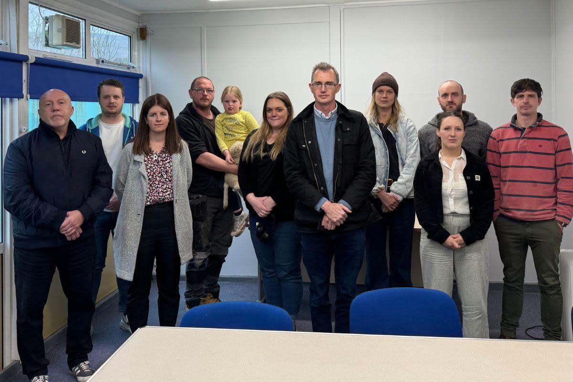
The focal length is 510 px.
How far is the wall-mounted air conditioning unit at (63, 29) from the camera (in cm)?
379.9
